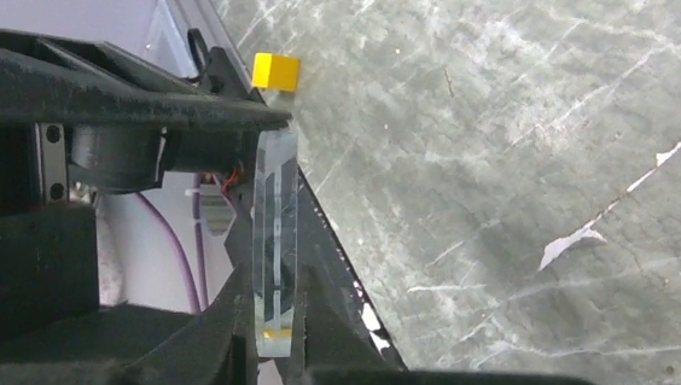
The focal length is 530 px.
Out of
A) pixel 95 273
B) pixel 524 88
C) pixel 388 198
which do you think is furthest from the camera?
pixel 388 198

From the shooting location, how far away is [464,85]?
0.276 m

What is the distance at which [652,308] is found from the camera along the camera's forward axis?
204mm

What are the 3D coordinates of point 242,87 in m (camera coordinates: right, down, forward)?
(-0.089, -0.094, 0.466)

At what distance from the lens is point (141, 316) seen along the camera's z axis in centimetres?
18.1

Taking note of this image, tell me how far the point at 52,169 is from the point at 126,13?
21.08 inches

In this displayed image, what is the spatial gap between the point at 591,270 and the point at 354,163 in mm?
162

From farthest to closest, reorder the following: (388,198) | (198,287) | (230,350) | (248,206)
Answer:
(198,287) → (248,206) → (388,198) → (230,350)

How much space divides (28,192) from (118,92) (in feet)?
0.237

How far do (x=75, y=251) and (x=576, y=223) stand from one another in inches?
7.86

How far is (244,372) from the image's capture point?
0.316 feet

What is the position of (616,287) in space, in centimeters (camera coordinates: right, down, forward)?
(10.9, 3.8, 21.4)

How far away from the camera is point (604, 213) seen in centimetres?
21.9

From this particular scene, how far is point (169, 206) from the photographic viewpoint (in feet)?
1.892

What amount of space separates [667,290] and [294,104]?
0.905 ft

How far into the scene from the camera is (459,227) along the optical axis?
0.905ft

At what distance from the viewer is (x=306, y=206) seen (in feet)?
1.257

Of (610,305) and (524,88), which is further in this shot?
(524,88)

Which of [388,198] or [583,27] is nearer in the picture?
[583,27]

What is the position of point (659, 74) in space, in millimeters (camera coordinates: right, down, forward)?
(119, -44, 205)

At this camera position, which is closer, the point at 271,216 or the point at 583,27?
the point at 271,216

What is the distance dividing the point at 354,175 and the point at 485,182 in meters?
0.102

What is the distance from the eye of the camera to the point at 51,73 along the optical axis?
120 mm
